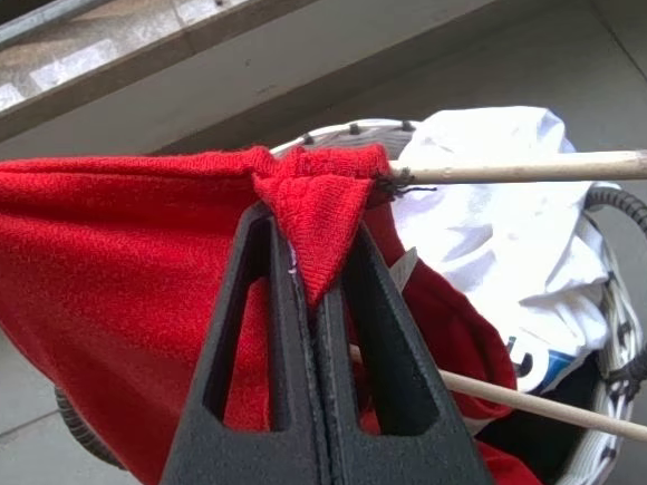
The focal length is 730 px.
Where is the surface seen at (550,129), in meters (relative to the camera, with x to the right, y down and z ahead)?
(0.168, -0.085, 0.575)

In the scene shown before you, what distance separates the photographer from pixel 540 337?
0.530m

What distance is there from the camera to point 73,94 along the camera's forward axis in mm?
754

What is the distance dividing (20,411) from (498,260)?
669 millimetres

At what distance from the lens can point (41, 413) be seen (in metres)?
0.906

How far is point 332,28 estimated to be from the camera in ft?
2.809

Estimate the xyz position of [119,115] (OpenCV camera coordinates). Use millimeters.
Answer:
(-240, -149, 826)

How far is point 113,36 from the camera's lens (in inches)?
29.50

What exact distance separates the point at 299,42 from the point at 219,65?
0.332ft

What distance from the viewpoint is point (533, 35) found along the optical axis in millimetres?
1025

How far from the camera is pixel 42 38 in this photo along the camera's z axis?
2.474ft

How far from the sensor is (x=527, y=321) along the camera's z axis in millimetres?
532

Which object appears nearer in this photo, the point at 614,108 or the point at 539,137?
the point at 539,137

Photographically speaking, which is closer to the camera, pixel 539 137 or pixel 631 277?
pixel 539 137

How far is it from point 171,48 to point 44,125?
168 millimetres

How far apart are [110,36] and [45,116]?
0.372 ft

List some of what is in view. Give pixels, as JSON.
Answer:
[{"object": "red garment", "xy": [56, 261]}]
